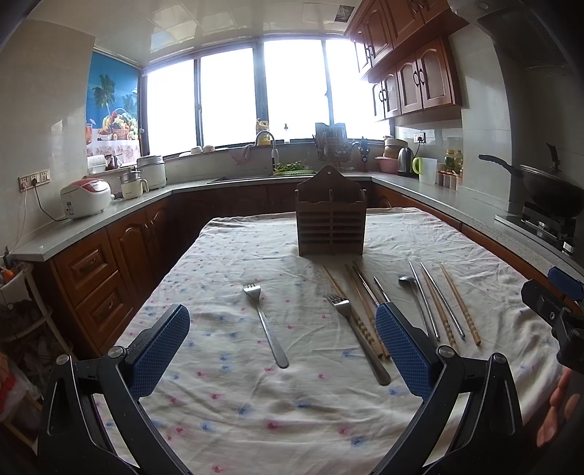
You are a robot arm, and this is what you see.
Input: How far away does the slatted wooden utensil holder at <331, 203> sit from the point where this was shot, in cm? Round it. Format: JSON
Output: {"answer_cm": 44}
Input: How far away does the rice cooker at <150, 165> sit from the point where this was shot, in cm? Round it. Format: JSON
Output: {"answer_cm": 161}
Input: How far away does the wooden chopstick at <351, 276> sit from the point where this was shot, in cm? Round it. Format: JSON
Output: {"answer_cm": 39}
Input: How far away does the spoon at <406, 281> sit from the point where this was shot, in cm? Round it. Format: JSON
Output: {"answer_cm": 35}
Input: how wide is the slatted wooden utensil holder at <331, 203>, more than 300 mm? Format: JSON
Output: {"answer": false}
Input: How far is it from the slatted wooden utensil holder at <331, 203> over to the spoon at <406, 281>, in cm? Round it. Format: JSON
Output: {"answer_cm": 21}
